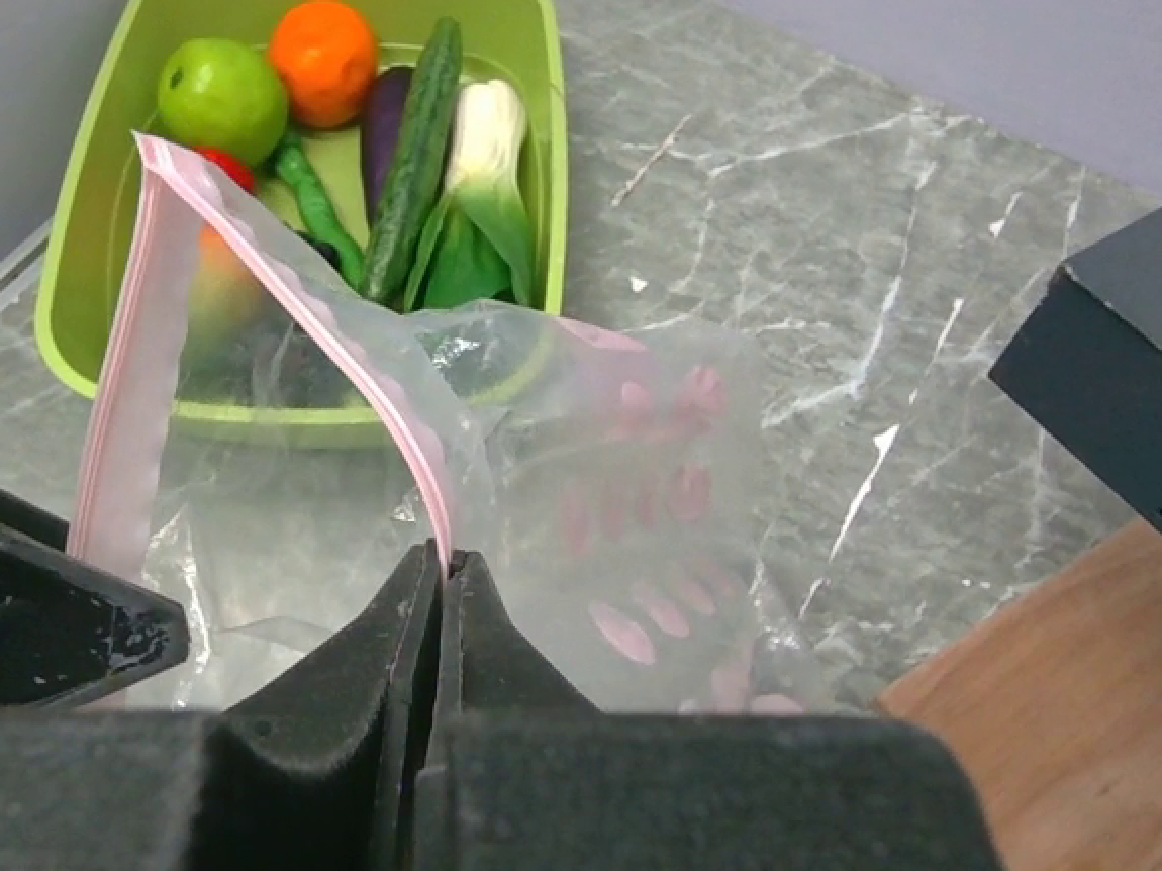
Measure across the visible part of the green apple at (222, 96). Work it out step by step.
Actual span ≈ 7.9 cm
Opposite edges: (160, 76), (285, 117)
Span in the image = sqrt((285 - 160)^2 + (117 - 76)^2) = 132 px
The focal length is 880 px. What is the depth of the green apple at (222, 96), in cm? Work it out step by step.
Depth = focal length * actual span / span in the image = 880 * 7.9 / 132 = 52.7 cm
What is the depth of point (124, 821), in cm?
3.1
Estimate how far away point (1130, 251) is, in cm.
21.2
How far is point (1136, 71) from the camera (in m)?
0.557
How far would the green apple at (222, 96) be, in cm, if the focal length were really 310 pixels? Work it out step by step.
Depth = focal length * actual span / span in the image = 310 * 7.9 / 132 = 18.6 cm
